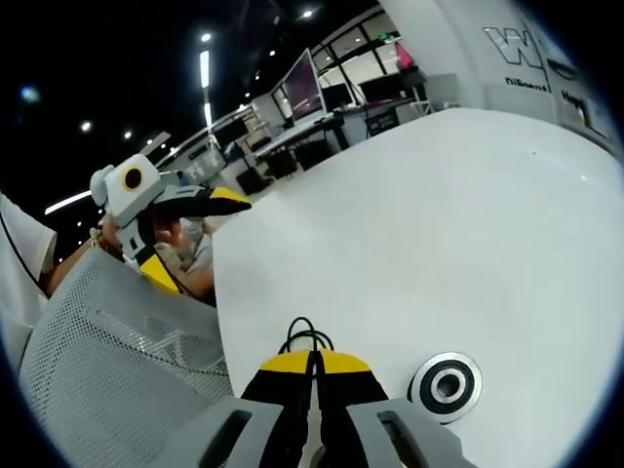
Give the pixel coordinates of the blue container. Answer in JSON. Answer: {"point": null}
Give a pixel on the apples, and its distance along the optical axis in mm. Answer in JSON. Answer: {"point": null, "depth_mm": null}
